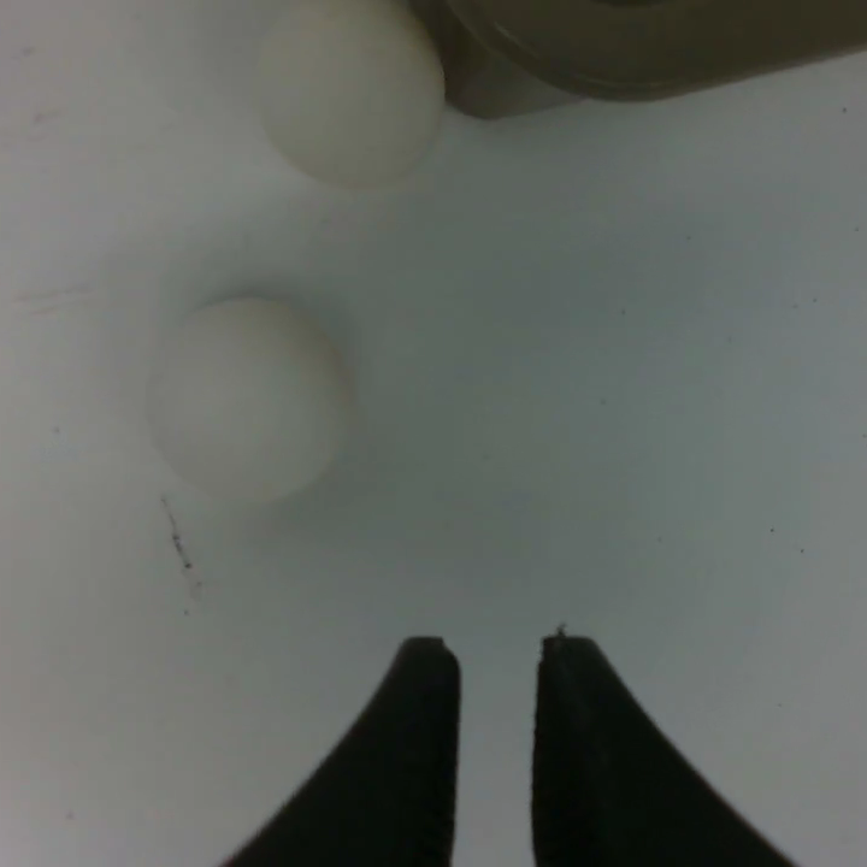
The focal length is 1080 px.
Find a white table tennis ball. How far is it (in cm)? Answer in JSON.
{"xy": [353, 82], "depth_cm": 22.3}
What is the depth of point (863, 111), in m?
0.302
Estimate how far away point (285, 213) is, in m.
0.246
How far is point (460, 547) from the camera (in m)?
0.246
